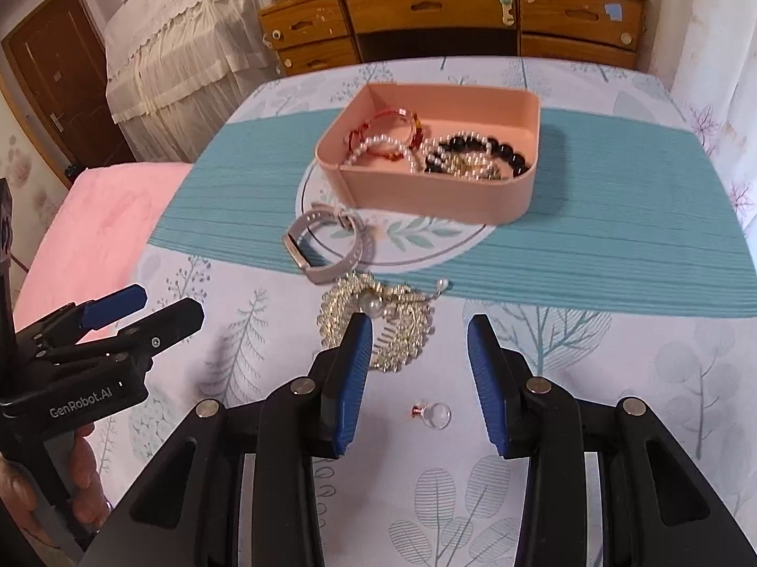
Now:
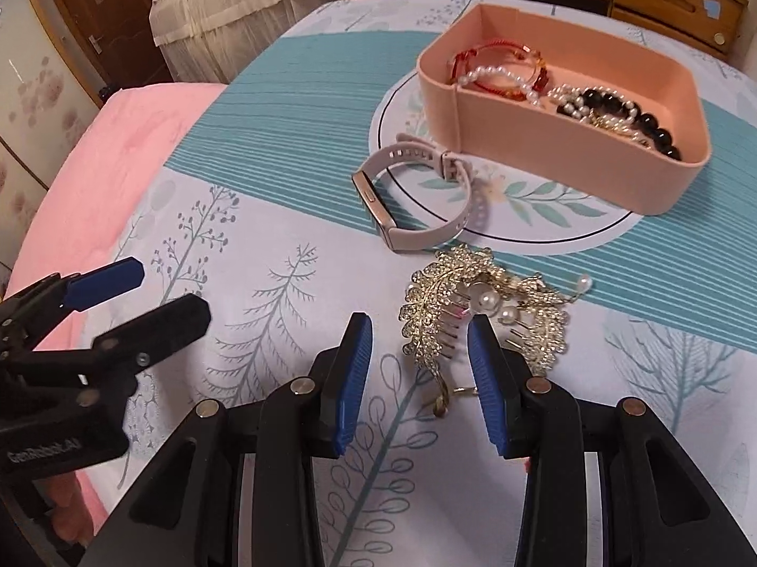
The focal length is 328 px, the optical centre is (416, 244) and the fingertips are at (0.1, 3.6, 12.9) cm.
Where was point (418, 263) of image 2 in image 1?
[327, 288]
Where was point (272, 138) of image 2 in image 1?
[228, 215]
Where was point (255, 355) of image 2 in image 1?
[233, 369]
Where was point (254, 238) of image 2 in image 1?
[224, 290]
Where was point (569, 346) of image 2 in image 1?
[435, 328]
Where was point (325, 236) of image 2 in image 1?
[271, 281]
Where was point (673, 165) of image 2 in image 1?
[506, 186]
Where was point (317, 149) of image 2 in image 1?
[260, 220]
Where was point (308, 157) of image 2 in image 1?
[255, 227]
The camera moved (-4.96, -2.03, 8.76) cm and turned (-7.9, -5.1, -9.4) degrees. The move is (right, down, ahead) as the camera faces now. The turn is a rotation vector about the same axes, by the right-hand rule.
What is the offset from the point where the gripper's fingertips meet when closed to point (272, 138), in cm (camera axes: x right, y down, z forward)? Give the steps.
Match in image 1: (228, 215)
Lens distortion: too large to triangulate
Depth by eye ≈ 23.3 cm
Right of the camera ≈ -11.4 cm
Down from the camera ≈ -8.4 cm
From the fingertips = (right, down, depth) − fingertips = (-11.4, -8.4, 23.3) − (0.1, 3.6, 12.9) = (-11.5, -12.0, 10.4) cm
Between the fingers? no
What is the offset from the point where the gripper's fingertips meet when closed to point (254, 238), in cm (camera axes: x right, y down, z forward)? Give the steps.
Match in image 1: (224, 290)
Lens distortion: too large to triangulate
Depth by eye ≈ 17.3 cm
Right of the camera ≈ -9.3 cm
Down from the camera ≈ -0.3 cm
From the fingertips = (right, down, depth) − fingertips = (-9.3, -0.3, 17.3) − (0.1, 3.6, 12.9) = (-9.4, -3.9, 4.4) cm
Between the fingers? no
